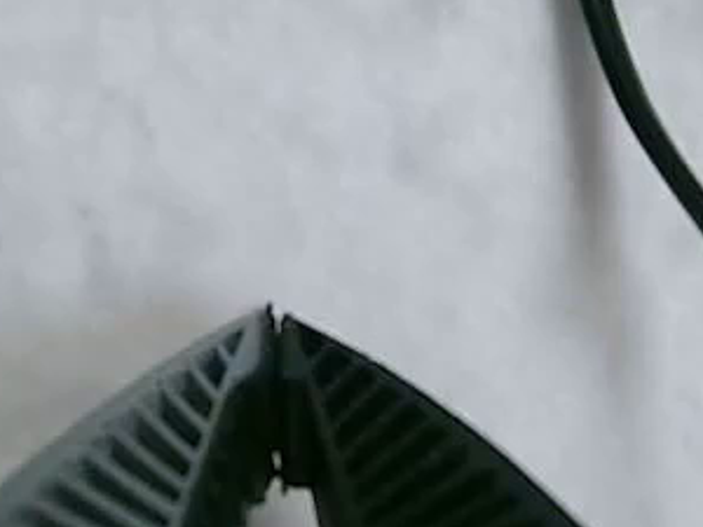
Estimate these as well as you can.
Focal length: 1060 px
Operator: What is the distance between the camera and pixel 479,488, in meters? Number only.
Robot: 0.100
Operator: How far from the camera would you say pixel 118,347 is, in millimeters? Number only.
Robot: 148
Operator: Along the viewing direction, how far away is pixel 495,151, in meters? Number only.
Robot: 0.142
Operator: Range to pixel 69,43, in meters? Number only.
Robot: 0.151
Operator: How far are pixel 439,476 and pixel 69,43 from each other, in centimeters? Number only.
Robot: 8.7
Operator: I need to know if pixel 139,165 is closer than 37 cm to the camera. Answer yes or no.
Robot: Yes.
